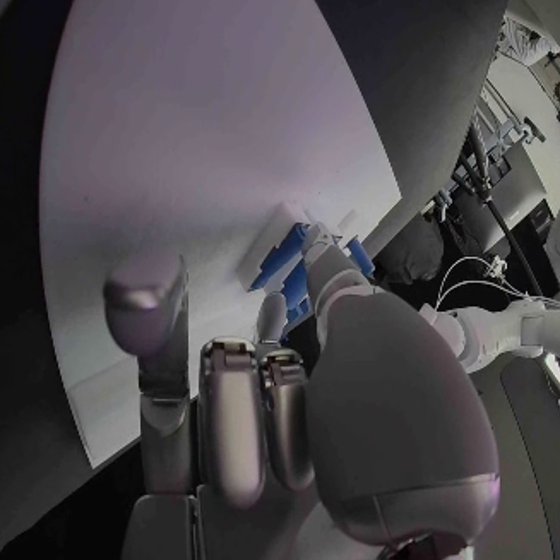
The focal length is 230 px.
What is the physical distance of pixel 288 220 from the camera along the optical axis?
134 mm

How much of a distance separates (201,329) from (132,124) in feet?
0.50

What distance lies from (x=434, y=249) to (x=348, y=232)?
122.4 centimetres

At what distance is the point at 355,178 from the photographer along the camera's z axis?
0.559ft

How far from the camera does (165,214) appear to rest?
0.08 meters

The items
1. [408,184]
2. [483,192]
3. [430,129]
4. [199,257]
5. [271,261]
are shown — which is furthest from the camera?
[483,192]

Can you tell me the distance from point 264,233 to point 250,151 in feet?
0.19

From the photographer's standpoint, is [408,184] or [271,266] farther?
[408,184]

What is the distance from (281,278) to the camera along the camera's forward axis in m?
0.18

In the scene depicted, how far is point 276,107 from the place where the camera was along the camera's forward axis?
7.9cm

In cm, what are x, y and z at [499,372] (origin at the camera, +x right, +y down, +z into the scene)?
(268.0, 83.1, 189.4)

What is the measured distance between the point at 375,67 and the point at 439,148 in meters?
0.26

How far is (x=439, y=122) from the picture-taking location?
19.2cm

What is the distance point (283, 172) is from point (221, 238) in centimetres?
4.1

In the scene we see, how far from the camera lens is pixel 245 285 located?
158mm

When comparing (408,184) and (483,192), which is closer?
(408,184)

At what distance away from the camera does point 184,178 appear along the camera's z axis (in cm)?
7.7

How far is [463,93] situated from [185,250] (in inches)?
10.77

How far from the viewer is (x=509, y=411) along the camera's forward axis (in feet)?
5.11

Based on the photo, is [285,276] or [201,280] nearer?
[201,280]

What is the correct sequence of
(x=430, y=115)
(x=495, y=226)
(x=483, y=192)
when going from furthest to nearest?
(x=495, y=226) > (x=483, y=192) > (x=430, y=115)

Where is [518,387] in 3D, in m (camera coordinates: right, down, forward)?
(2.759, 0.919, 1.616)

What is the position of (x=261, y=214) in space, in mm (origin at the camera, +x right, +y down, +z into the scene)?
(-11, -29, 129)
